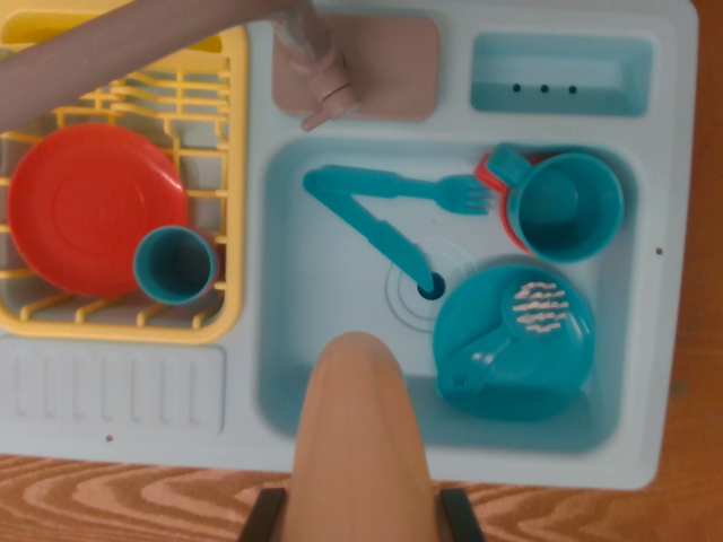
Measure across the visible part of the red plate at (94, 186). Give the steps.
Physical size ≈ 9.8 cm
Edge pixels: (39, 274), (145, 139)
Apparent size = √((145 - 39)² + (274 - 139)²) = 172 px
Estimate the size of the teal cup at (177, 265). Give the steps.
Physical size ≈ 4.4 cm
Edge pixels: (133, 265), (218, 265)
Apparent size = 218 - 133 = 85 px
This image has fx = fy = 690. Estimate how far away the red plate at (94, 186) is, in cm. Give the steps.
Depth = focal length × physical size / apparent size = 690 × 9.8 / 172 = 39.3 cm
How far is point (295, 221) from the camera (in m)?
0.435
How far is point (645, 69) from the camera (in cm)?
37.2
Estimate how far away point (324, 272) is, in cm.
44.0
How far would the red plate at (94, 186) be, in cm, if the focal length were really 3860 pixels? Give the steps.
Depth = focal length × physical size / apparent size = 3860 × 9.8 / 172 = 219.9 cm
